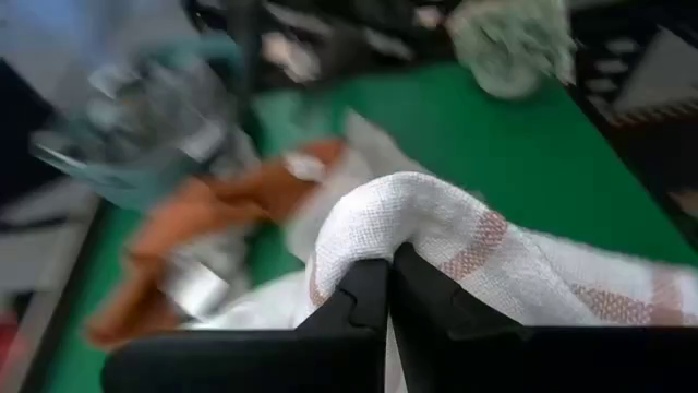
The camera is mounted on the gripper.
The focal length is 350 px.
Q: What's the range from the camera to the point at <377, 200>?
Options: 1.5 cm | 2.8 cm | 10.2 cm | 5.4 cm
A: 10.2 cm
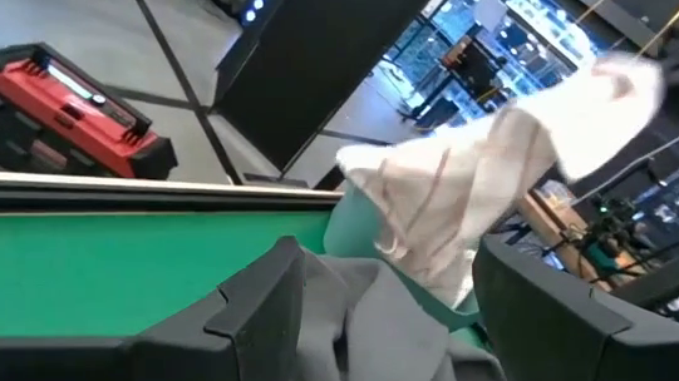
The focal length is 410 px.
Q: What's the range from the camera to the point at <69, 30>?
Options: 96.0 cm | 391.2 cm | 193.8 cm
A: 193.8 cm
